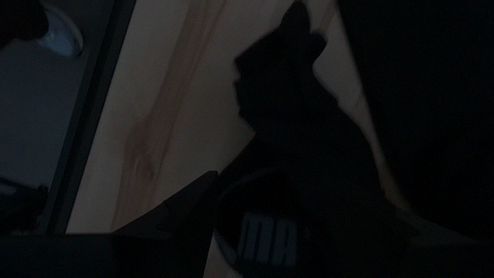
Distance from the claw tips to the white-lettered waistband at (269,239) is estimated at 5.1 centimetres.
